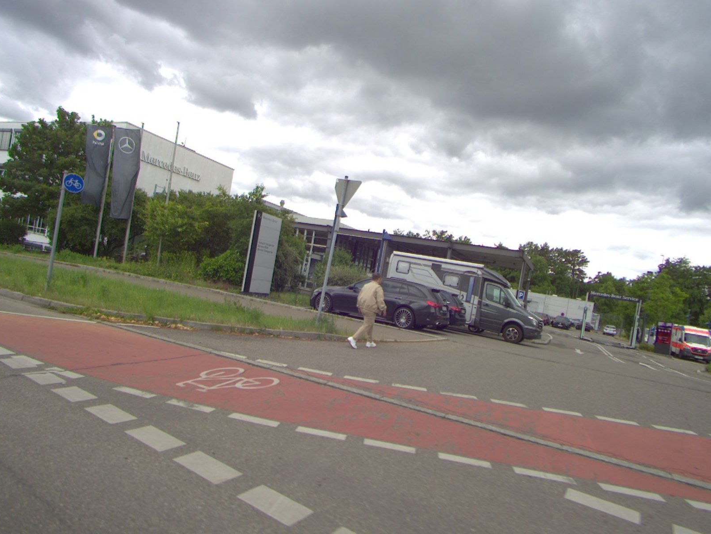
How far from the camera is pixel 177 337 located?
26.2 feet

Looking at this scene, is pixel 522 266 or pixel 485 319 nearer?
pixel 485 319

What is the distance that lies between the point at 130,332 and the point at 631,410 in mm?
8535

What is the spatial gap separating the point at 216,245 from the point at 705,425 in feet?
62.9

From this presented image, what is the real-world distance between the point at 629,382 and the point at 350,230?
805 inches

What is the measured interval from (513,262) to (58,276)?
2340cm

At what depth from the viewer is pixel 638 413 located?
6.70m

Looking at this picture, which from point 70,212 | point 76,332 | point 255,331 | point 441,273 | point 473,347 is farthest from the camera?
point 70,212

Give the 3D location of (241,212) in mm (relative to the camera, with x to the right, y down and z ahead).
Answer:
(-4856, -2256, 18667)

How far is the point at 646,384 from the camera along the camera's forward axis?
949 centimetres

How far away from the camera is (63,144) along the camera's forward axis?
29588mm

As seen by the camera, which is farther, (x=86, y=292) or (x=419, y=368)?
(x=86, y=292)

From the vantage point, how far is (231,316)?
1041cm

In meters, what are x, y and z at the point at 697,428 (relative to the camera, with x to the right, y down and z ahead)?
(4.87, 2.21, 6.30)

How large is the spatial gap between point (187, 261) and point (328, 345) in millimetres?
11536

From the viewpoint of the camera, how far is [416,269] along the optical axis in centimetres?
1912

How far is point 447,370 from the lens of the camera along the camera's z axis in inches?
318

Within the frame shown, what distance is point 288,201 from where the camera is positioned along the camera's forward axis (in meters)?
36.1

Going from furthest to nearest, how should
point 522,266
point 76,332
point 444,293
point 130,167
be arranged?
point 522,266 → point 130,167 → point 444,293 → point 76,332

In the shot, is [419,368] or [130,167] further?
[130,167]

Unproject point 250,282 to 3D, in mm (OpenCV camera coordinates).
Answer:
(-4026, 573, 16653)

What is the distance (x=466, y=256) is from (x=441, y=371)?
69.8ft

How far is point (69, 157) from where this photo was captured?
27.9 m
